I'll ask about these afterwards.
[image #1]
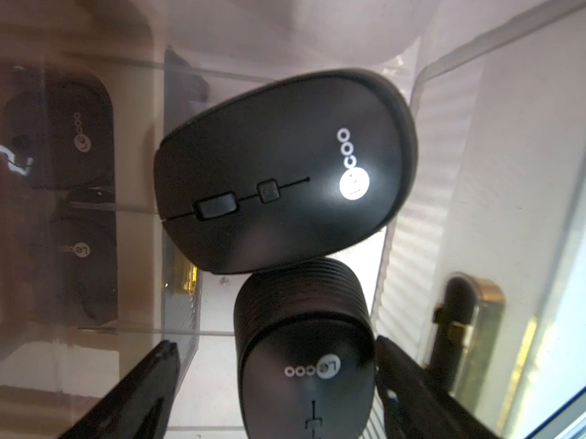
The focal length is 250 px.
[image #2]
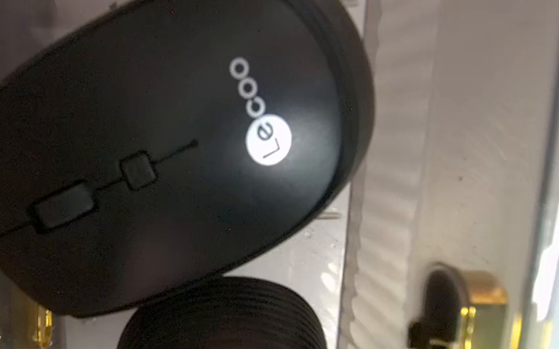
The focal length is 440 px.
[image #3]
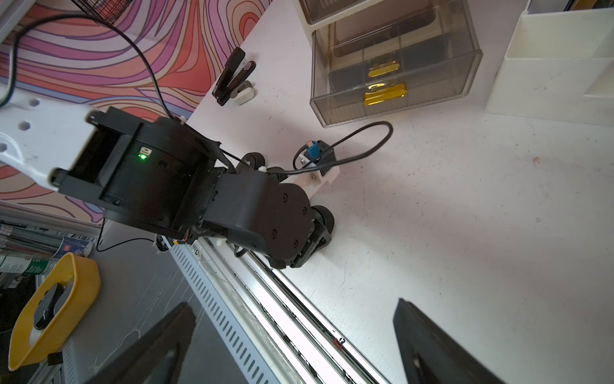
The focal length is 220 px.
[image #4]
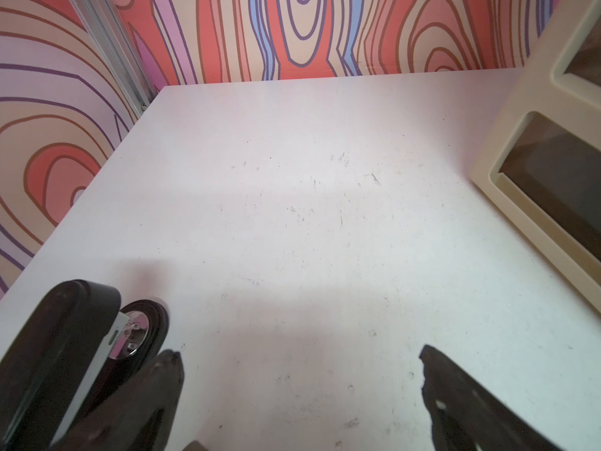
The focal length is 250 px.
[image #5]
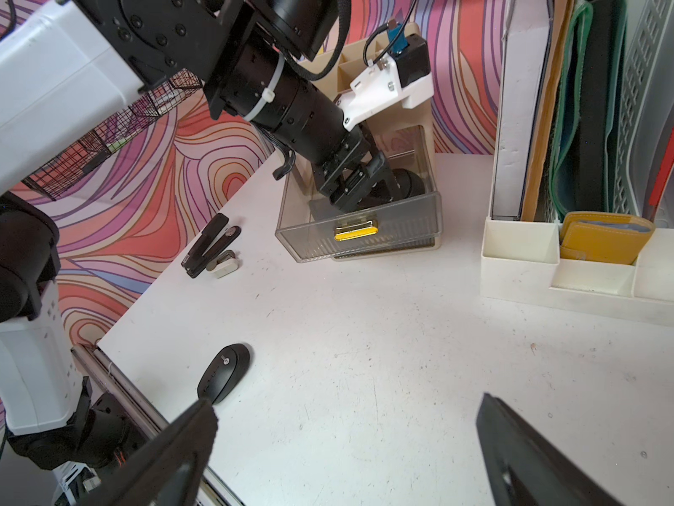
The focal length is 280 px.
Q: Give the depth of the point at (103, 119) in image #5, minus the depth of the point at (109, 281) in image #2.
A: 122 millimeters.
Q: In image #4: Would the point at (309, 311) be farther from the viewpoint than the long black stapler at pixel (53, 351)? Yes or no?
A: Yes.
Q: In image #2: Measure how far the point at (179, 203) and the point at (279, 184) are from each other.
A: About 22 millimeters.
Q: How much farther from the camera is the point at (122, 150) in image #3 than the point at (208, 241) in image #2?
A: 57 millimeters.
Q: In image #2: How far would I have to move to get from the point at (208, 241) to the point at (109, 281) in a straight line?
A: About 25 millimeters.
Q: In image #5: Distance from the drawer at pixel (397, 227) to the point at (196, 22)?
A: About 249 millimeters.
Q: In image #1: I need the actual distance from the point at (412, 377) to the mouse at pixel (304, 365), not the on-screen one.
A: About 36 millimeters.
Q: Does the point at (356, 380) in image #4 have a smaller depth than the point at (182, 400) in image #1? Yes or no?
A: Yes.
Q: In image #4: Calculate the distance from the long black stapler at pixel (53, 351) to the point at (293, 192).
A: About 190 millimeters.
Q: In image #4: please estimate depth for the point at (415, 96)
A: About 329 millimeters.
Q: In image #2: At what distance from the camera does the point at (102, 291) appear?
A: About 96 millimeters.
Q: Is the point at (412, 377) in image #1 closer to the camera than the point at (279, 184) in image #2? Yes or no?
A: Yes.
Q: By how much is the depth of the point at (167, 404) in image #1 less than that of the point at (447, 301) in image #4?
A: 86 millimeters.
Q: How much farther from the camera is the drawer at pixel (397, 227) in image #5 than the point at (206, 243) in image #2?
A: 242 millimeters.
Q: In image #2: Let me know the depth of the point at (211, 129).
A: About 95 millimeters.
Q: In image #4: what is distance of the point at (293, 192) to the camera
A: About 247 millimeters.
